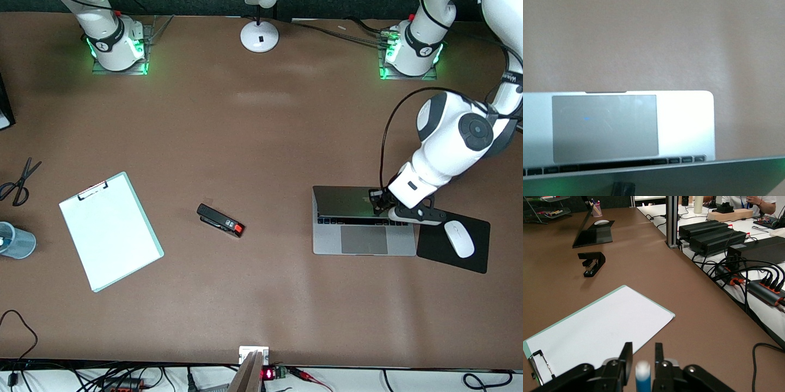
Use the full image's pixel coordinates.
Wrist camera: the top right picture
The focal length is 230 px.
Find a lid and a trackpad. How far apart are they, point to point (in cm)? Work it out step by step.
Lid: pixel (731, 190), depth ~ 19.7 cm
Trackpad: pixel (604, 127), depth ~ 29.8 cm
Gap across the image ~ 13.3 cm
Depth gap = 29.8 - 19.7 = 10.1 cm
Straight-line distance = sqrt(gap across the image**2 + depth gap**2) = sqrt(13.3**2 + 10.1**2) = 16.7 cm
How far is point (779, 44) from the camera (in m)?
0.364
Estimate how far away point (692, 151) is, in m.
0.324
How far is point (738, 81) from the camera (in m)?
0.347
